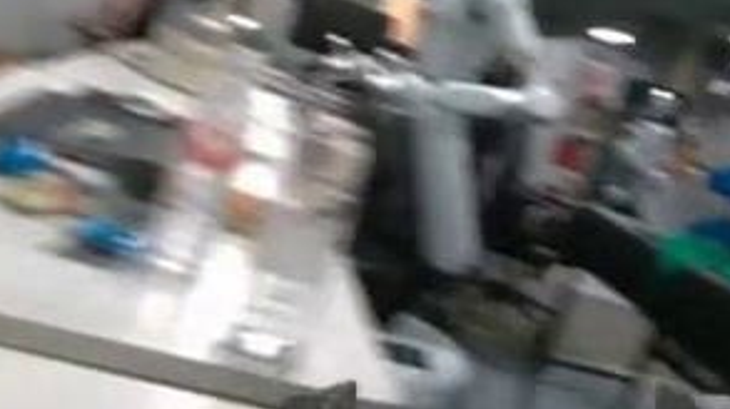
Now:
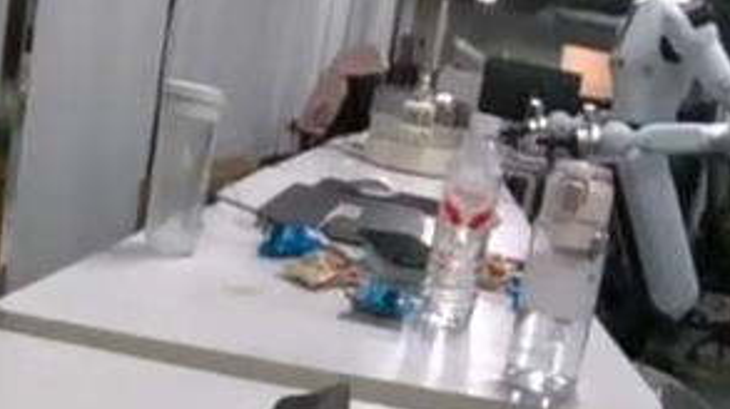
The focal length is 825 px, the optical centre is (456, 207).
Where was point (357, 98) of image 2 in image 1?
[153, 4]
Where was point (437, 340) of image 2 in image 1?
[162, 289]
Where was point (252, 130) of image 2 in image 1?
[23, 22]
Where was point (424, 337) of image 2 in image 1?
[148, 285]
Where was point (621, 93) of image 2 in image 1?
[426, 45]
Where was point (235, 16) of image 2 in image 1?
out of view
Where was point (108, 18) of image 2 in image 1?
out of view
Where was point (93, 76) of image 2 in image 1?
out of view
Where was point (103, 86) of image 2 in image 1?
out of view
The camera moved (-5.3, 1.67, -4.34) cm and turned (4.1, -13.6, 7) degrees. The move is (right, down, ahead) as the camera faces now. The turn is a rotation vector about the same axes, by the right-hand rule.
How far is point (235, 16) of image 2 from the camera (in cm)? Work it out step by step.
Match in image 1: out of view, so can't triangulate
Depth ~ 379.8 cm
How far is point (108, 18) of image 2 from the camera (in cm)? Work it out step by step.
Match in image 1: out of view, so can't triangulate
Depth ~ 256.4 cm
